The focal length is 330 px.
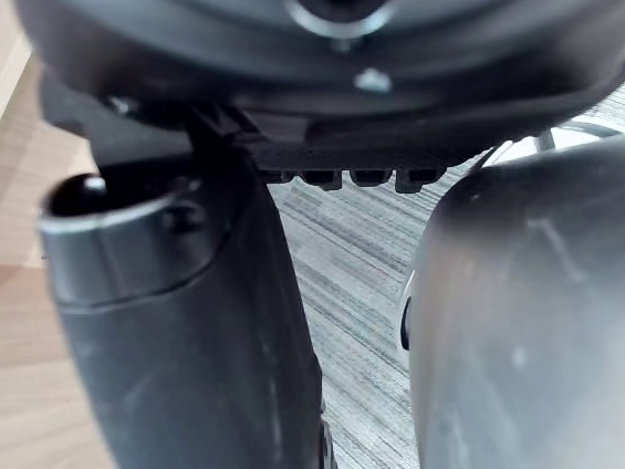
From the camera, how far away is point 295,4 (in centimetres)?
3.7

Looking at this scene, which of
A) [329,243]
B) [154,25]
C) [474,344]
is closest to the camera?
[154,25]

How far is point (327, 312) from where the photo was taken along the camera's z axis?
666 mm

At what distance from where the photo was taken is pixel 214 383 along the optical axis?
46 millimetres

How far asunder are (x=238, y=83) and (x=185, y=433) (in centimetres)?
4.8

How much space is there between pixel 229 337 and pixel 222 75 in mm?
35

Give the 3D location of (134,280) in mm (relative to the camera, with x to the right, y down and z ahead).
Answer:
(-22, 6, 41)

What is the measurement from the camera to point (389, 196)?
650 millimetres

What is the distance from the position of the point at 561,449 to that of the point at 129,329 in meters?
0.059

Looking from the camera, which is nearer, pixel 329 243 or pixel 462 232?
pixel 462 232

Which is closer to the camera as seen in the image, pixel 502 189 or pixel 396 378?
pixel 502 189

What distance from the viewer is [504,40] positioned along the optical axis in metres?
0.040

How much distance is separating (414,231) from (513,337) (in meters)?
0.585

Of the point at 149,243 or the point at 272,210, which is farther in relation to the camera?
the point at 272,210

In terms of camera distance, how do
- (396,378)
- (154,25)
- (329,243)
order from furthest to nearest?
(329,243) > (396,378) > (154,25)

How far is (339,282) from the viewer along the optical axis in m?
0.666

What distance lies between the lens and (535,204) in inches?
2.43

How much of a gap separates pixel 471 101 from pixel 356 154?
0.026m

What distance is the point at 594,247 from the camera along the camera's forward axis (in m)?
0.050

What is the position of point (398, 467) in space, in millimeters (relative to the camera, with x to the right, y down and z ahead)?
(149, 404, 558)

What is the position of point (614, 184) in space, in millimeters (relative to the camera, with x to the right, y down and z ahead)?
(49, -8, 53)

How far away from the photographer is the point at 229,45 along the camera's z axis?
0.039 meters
